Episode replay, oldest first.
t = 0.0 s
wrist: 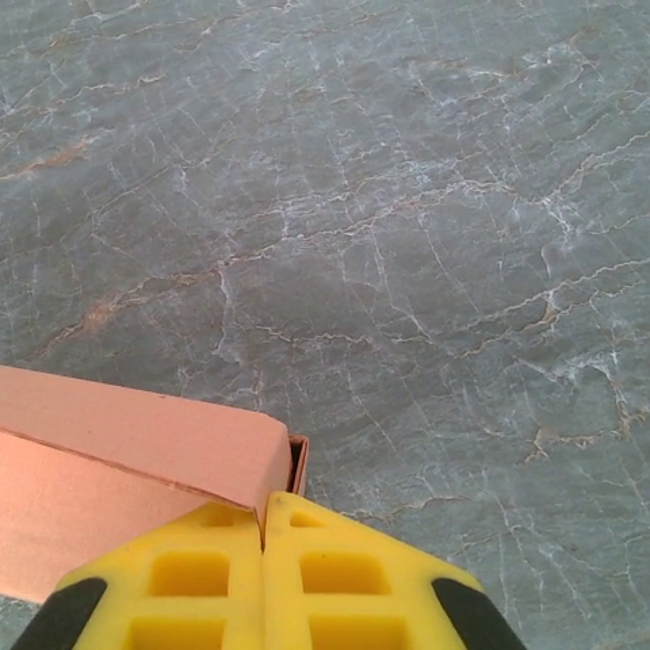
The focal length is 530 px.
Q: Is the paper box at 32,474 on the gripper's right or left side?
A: left
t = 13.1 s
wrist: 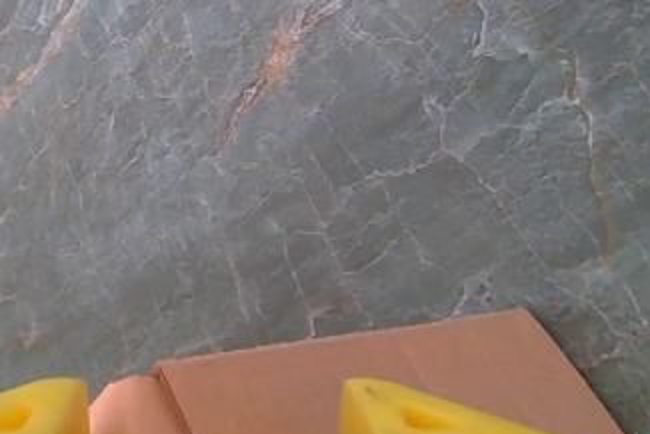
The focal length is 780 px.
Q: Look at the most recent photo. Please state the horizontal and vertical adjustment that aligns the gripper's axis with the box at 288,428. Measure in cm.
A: right by 0.9 cm; down by 0.8 cm
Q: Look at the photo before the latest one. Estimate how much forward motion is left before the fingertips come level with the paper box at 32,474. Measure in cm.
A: 1.3 cm
